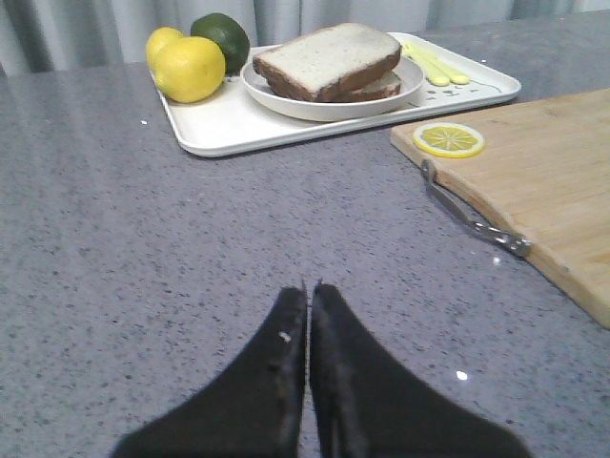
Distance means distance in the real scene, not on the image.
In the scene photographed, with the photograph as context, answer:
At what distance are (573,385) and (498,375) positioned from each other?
3.4cm

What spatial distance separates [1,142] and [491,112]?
0.470 meters

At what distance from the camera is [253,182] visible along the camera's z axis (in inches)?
14.87

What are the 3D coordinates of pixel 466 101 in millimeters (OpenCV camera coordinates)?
(167, -110, 488)

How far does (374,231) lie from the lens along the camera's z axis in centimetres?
32.0

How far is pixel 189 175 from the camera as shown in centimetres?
39.0

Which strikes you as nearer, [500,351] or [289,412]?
[289,412]

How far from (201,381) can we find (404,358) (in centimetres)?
10.1

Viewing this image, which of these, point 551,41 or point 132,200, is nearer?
point 132,200

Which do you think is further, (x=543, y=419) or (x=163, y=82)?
(x=163, y=82)

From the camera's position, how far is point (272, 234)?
0.320m

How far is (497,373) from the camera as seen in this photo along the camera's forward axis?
23.0 cm

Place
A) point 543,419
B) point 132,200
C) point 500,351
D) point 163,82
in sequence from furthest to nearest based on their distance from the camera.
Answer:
point 163,82 > point 132,200 > point 500,351 > point 543,419

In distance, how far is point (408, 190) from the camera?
1.197 ft

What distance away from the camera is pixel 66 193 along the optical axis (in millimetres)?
371

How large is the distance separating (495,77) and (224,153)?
346 mm

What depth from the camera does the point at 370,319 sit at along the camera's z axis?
0.844 ft

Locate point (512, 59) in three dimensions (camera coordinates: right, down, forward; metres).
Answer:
(0.278, -0.199, 0.633)

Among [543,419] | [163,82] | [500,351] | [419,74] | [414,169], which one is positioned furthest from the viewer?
[419,74]

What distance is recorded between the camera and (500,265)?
0.959ft

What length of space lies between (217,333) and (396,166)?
0.218 metres

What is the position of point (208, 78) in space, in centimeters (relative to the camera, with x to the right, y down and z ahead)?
(-10.4, -13.7, 49.8)

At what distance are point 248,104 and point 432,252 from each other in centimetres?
29.4
